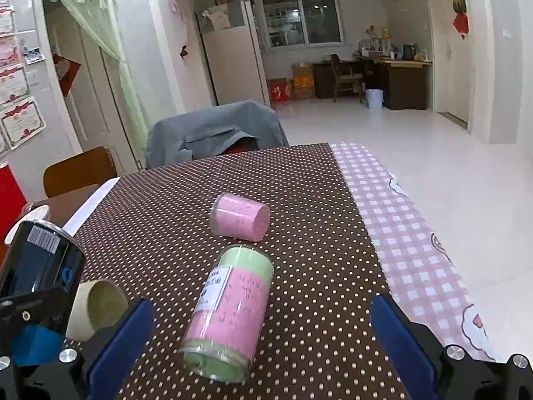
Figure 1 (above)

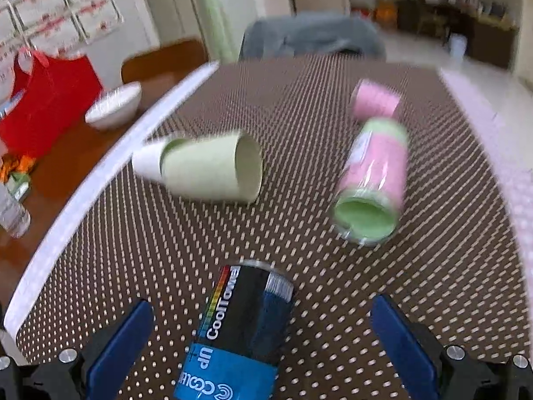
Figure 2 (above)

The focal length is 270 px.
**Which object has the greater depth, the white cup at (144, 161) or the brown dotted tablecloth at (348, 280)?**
The white cup.

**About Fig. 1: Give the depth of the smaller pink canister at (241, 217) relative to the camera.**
368 mm.

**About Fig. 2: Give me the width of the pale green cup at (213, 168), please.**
70 mm.

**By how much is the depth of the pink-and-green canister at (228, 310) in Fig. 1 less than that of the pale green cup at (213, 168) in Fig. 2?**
37 mm.

